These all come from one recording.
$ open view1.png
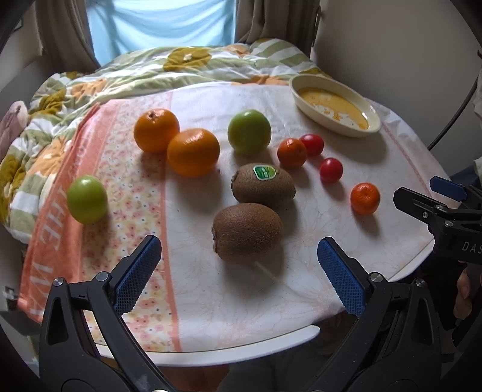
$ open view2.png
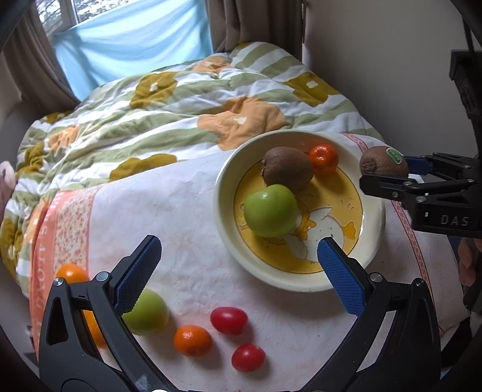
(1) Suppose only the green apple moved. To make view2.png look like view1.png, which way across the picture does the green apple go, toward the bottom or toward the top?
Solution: Toward the top
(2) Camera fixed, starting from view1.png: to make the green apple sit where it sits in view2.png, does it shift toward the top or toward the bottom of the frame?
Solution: Toward the bottom
